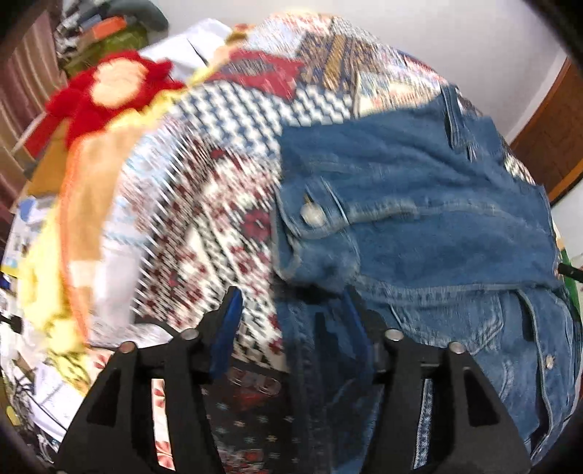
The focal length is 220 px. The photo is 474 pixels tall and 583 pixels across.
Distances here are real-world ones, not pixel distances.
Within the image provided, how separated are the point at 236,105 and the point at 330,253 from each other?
0.745 feet

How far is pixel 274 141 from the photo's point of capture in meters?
0.265

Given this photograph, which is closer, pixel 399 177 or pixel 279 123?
pixel 399 177

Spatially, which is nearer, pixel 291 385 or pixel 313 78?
pixel 291 385

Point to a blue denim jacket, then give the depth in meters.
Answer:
[419, 182], 0.201 meters

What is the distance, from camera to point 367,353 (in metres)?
0.069

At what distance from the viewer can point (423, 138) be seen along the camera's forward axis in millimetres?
237

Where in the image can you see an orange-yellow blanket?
[83, 204]

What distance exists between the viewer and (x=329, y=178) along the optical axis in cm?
20.1

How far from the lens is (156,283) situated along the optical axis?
18.5 cm

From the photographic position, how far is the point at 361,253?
0.531 ft

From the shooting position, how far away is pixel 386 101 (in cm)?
28.8

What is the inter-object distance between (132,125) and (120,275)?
16.1cm

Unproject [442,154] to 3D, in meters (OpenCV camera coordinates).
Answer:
(0.199, -0.107, 0.232)

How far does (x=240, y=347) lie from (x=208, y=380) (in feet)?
0.393

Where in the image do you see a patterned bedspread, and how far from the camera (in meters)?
(218, 182), 0.232 meters

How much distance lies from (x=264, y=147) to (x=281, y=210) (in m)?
0.121

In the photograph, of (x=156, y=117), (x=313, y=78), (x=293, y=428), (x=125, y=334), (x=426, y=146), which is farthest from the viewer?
(x=313, y=78)

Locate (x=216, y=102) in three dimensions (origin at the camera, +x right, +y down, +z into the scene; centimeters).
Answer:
(-9.4, -16.8, 23.7)

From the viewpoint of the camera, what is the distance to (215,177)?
0.233m
